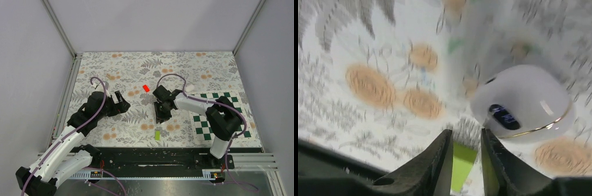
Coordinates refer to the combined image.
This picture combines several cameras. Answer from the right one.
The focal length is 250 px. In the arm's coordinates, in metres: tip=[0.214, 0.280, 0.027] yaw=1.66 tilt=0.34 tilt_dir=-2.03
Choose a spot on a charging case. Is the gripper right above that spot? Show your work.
Charging case: pixel (522, 102)
Where the gripper would land: (477, 109)
Offset right in the picture ≈ 0.029 m
Offset up in the picture ≈ 0.029 m
Picture right, in the arm's axes = (cos(yaw), sin(yaw)) = (cos(1.66), sin(1.66)) = (-0.089, 0.996)
Picture up, in the arm's axes = (-sin(yaw), cos(yaw)) = (-0.996, -0.089)
Move = offset right × picture right + offset up × picture up = 0.029 × (-0.089, 0.996) + 0.029 × (-0.996, -0.089) = (-0.031, 0.026) m
Target = tip + move = (0.214, 0.280) + (-0.031, 0.026) = (0.183, 0.306) m
Length of the move = √((-0.031)² + 0.026²) = 0.040 m
Lined up (within 0.02 m)? 0.040 ≥ 0.02, so no
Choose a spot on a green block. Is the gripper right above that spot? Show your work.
Green block: pixel (462, 162)
Where the gripper would land: (477, 109)
Offset right in the picture ≈ -0.008 m
Offset up in the picture ≈ -0.046 m
Picture right, in the arm's axes = (cos(yaw), sin(yaw)) = (cos(1.66), sin(1.66)) = (-0.089, 0.996)
Picture up, in the arm's axes = (-sin(yaw), cos(yaw)) = (-0.996, -0.089)
Move = offset right × picture right + offset up × picture up = -0.008 × (-0.089, 0.996) + (-0.046) × (-0.996, -0.089) = (0.047, -0.004) m
Target = tip + move = (0.214, 0.280) + (0.047, -0.004) = (0.261, 0.276) m
Length of the move = √(0.047² + (-0.004)²) = 0.047 m
Lined up (within 0.02 m)? 0.047 ≥ 0.02, so no
